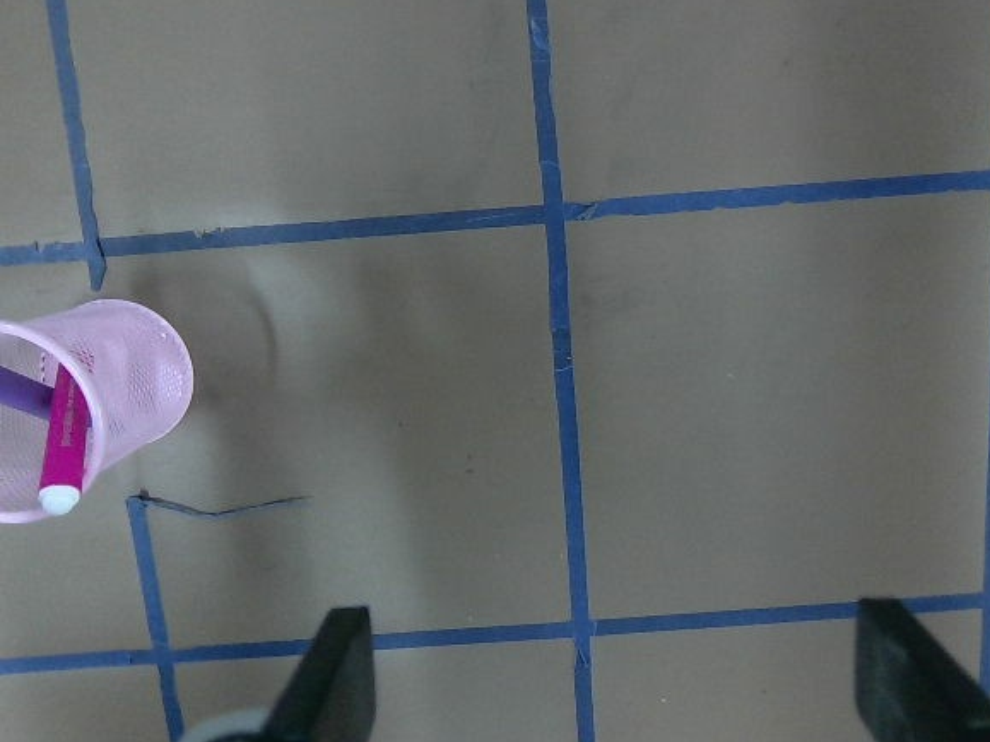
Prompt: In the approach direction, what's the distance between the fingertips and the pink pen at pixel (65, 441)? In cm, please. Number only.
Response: 19.0

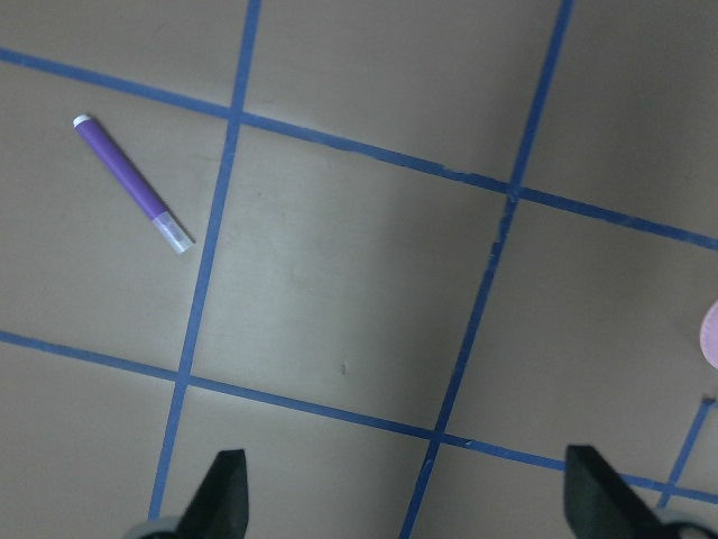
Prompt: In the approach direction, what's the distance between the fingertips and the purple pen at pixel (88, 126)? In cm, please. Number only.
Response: 27.3

